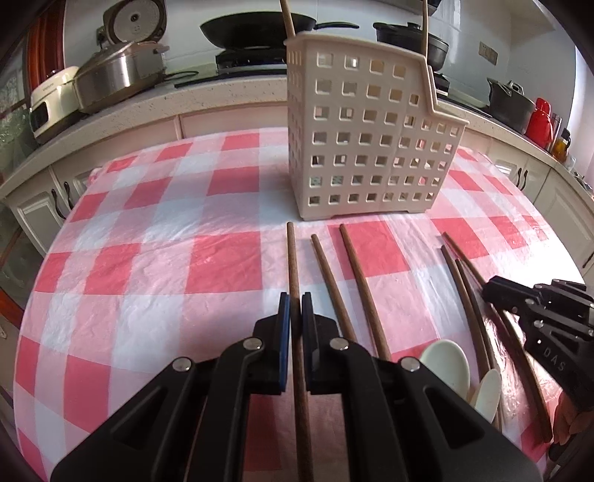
Question: does the camera sit more than 10 centimeters from the spot at pixel (127, 278)
Return JSON.
Answer: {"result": true}

Question: Straight-line distance, the spot at pixel (485, 194) to the spot at pixel (378, 172), in cm? Return JSON.
Answer: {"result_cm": 24.7}

Question: Where along the depth axis is the spot at pixel (206, 349), counting from the camera, in cm? Return JSON.
Answer: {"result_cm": 12.1}

Question: How far apart are the spot at pixel (122, 114) and the spot at pixel (407, 235) in real space, point to point, in cm? Return JSON.
Answer: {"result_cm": 45.7}

